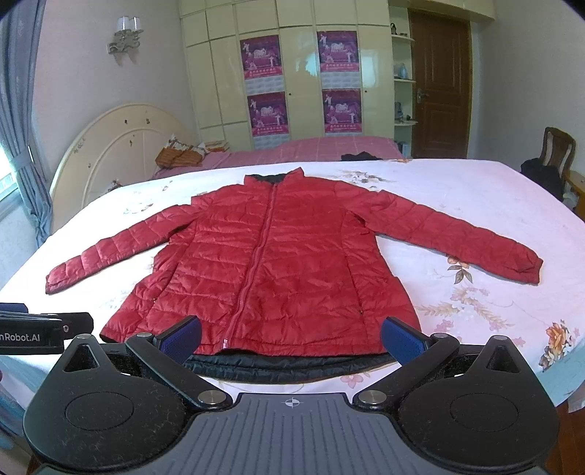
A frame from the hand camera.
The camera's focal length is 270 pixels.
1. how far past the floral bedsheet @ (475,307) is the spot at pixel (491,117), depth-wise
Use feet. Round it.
6 feet
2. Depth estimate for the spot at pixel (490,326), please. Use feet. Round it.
1 foot
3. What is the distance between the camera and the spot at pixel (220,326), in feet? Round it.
1 foot
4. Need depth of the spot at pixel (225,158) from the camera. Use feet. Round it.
7 feet
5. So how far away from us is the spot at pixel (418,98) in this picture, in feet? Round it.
8 feet
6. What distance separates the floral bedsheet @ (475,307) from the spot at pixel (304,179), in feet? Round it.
2 feet
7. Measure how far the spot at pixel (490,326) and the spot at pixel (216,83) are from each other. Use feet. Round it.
9 feet
